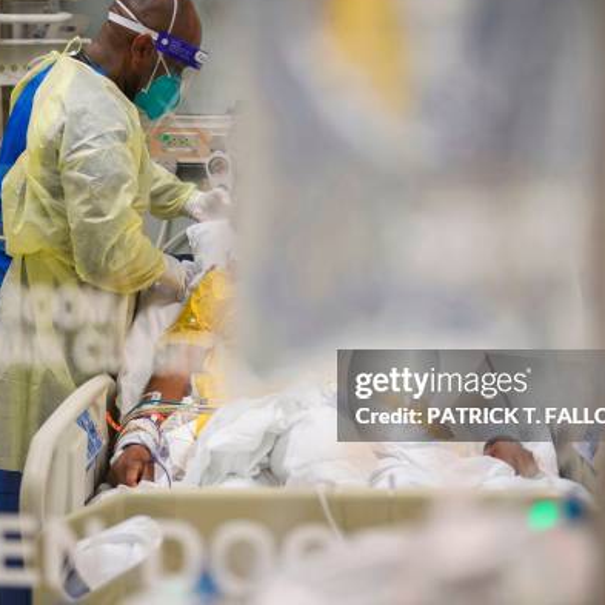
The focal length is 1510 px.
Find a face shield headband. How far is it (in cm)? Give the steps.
Location: (163, 37)
Endpoints: (116, 2), (205, 62)
Size in the image = sqrt((205 - 116)^2 + (62 - 2)^2) = 107 px
Real size: about 22.7 cm
Depth = focal length * real size / size in the image = 1510 * 22.7 / 107 = 320.3 cm
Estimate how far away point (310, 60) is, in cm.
304.8
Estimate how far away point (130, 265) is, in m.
3.24
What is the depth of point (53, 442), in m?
3.07
